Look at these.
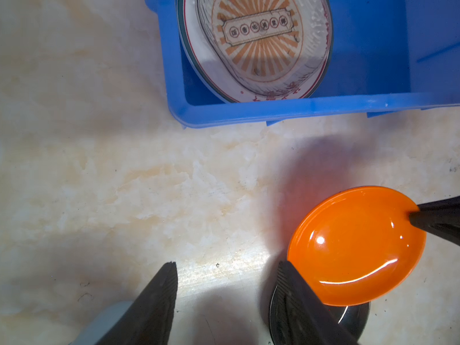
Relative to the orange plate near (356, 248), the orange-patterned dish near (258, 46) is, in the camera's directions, 5 inches to the left, 9 inches up and 1 inch back.
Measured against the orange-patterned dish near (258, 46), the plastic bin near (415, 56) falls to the right in the image.
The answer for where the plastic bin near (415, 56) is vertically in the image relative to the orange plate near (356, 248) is up.
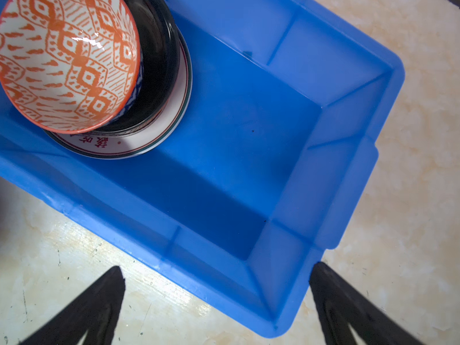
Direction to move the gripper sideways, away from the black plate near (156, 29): right.
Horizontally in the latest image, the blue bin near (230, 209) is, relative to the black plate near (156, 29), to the right.
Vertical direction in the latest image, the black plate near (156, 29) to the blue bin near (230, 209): down.
